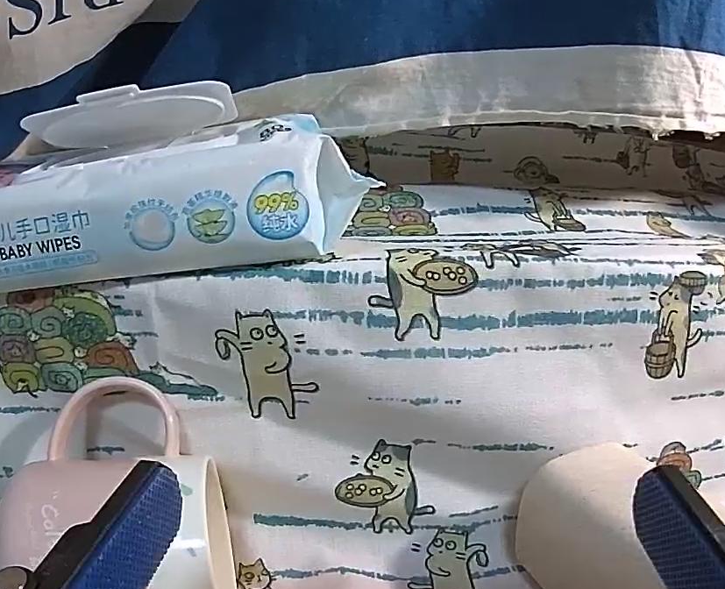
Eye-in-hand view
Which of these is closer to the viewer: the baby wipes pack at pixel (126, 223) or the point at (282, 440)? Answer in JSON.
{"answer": "baby wipes pack at pixel (126, 223)"}

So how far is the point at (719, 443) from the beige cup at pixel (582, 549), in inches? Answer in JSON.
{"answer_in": 5.4}

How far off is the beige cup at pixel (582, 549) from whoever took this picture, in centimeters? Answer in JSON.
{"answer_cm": 18.2}

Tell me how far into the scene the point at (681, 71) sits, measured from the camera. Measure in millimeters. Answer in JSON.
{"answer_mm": 236}

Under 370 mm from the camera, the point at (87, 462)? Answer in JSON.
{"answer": true}

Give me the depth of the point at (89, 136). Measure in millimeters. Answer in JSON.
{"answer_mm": 225}

